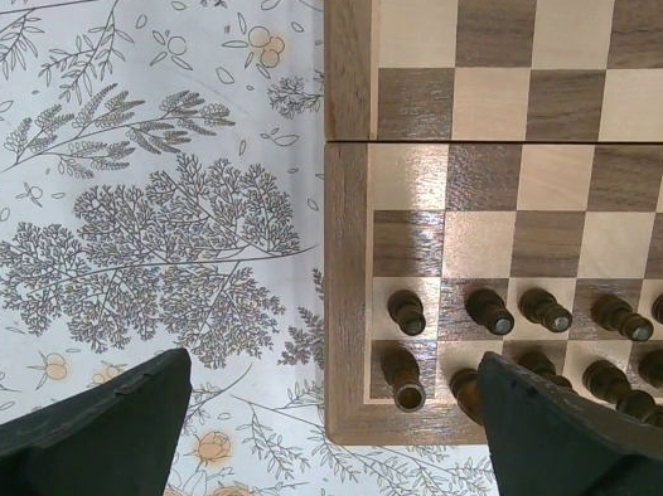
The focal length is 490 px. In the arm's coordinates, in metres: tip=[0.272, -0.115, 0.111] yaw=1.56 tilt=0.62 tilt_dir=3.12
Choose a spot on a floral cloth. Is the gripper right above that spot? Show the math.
Floral cloth: at (129, 139)
Spot straight below the gripper: (330, 300)
Offset right in the picture ≈ -0.095 m
Offset up in the picture ≈ 0.071 m
Picture right, in the arm's axes = (cos(yaw), sin(yaw)) = (cos(1.56), sin(1.56)) = (0.011, 1.000)
Picture up, in the arm's axes = (-sin(yaw), cos(yaw)) = (-1.000, 0.011)
Move = offset right × picture right + offset up × picture up = -0.095 × (0.011, 1.000) + 0.071 × (-1.000, 0.011) = (-0.072, -0.094) m
New position = tip + move = (0.272, -0.115) + (-0.072, -0.094) = (0.200, -0.209) m
Length of the move = √((-0.072)² + (-0.094)²) = 0.118 m
Lined up (within 0.02 m)? 0.118 ≥ 0.02, so no
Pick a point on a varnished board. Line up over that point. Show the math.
Varnished board: at (440, 220)
Spot straight below the gripper: (330, 300)
Offset right in the picture ≈ 0.048 m
Offset up in the picture ≈ 0.037 m
Picture right, in the arm's axes = (cos(yaw), sin(yaw)) = (cos(1.56), sin(1.56)) = (0.011, 1.000)
Picture up, in the arm's axes = (-sin(yaw), cos(yaw)) = (-1.000, 0.011)
Move = offset right × picture right + offset up × picture up = 0.048 × (0.011, 1.000) + 0.037 × (-1.000, 0.011) = (-0.036, 0.048) m
New position = tip + move = (0.272, -0.115) + (-0.036, 0.048) = (0.236, -0.067) m
Length of the move = √((-0.036)² + 0.048²) = 0.060 m
Lined up before the move (within 0.02 m)? 0.060 ≥ 0.02, so no
